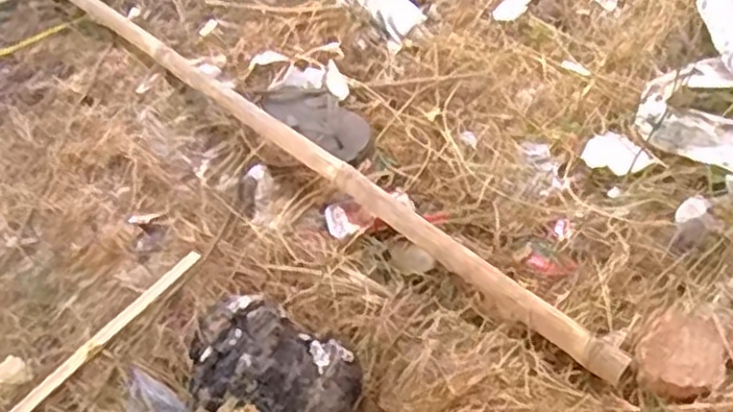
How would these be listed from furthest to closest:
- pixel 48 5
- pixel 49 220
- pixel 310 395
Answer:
pixel 48 5 → pixel 49 220 → pixel 310 395

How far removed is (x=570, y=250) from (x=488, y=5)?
60.0 centimetres

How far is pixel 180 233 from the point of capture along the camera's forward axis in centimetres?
115.1

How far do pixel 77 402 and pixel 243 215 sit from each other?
1.151ft

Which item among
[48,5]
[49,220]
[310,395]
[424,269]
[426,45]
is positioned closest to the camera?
[310,395]

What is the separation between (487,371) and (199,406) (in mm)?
342

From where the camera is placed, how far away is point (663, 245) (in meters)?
0.994

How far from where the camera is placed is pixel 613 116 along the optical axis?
3.930 ft

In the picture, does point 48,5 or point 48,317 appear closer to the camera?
point 48,317

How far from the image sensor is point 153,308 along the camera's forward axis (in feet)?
3.413

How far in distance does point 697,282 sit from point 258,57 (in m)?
0.892

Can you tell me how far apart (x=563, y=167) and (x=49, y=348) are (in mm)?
779

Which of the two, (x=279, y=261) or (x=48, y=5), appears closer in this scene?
(x=279, y=261)

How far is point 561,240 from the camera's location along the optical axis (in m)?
1.057

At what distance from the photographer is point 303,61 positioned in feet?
4.601

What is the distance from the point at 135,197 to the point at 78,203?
3.37 inches

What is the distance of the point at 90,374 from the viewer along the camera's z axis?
985mm

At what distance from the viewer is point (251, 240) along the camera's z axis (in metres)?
1.127

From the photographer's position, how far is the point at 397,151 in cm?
121.9

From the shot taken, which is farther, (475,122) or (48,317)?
(475,122)

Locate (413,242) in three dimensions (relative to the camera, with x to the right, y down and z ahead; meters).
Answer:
(0.066, 0.050, 1.036)

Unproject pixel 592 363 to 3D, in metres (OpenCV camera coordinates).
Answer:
(0.266, 0.185, 0.872)

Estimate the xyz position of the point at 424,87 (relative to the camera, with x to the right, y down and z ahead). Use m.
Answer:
(0.104, -0.210, 1.310)
